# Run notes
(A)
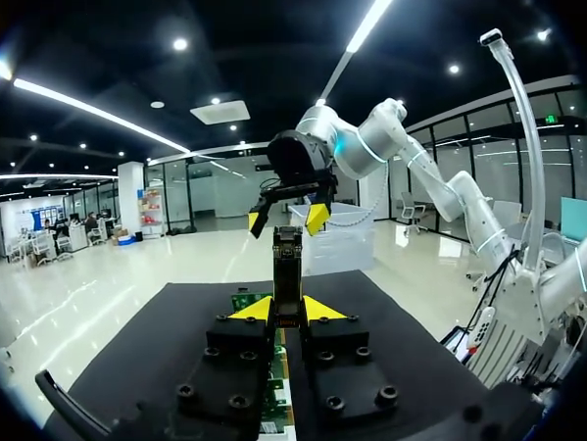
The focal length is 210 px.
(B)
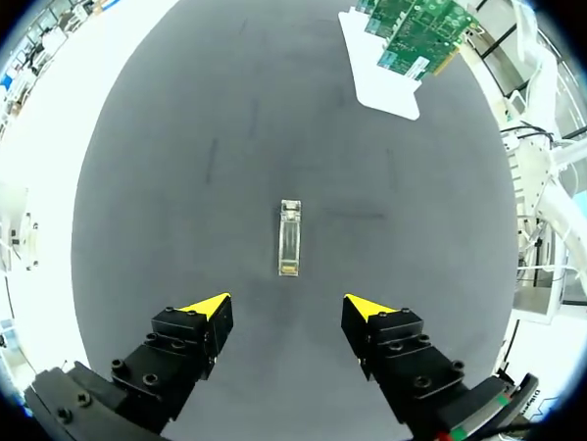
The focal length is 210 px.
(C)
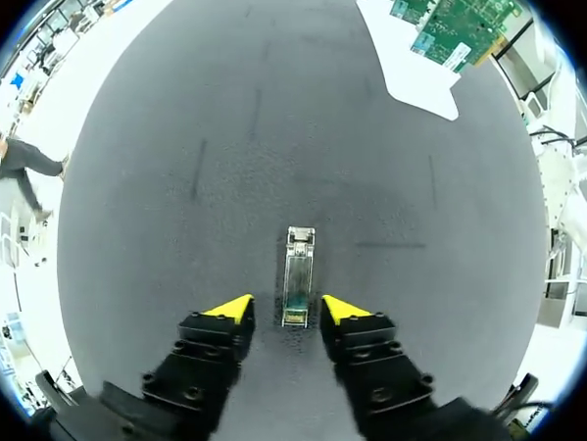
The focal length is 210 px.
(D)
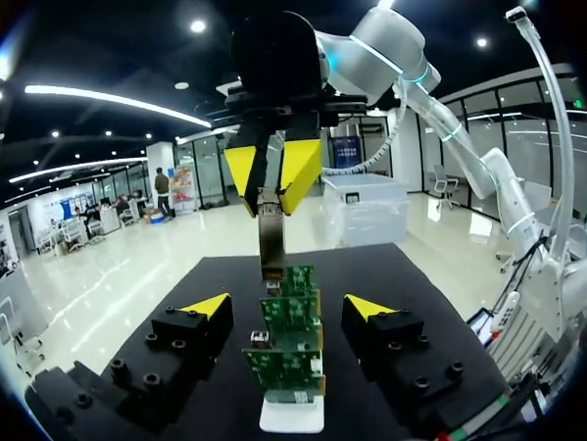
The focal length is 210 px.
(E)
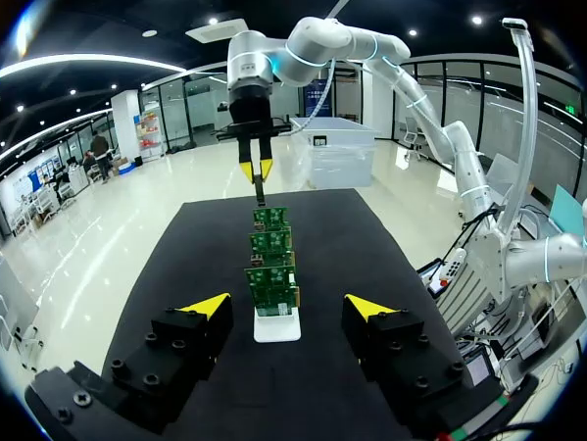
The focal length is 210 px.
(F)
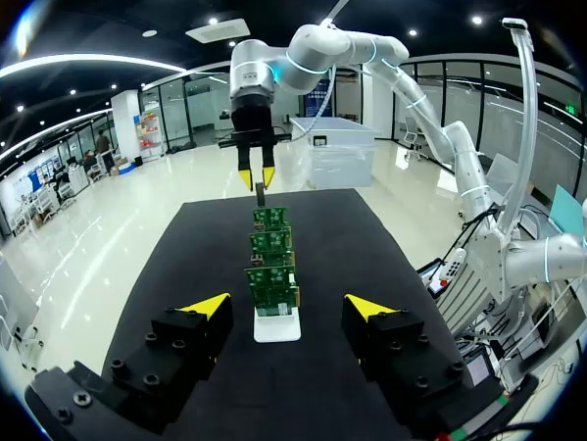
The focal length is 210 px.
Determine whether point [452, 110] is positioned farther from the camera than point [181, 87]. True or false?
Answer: False
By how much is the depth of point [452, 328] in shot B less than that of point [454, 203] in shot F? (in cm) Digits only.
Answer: 215.7
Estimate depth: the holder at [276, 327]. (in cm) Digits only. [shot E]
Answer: 32.3
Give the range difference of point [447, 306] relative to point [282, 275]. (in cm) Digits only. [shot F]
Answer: 31.9
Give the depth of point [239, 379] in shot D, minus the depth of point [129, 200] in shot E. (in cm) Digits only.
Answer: -250.3
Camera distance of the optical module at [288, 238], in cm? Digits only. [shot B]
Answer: 15.7
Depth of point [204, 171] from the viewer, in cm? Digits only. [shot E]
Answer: 341.9
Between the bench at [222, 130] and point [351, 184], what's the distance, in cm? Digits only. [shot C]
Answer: 9.1
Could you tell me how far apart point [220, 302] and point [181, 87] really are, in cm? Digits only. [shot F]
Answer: 634.0
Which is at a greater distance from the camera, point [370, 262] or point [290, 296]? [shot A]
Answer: point [370, 262]
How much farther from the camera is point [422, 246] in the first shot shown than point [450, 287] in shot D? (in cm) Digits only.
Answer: 187.7
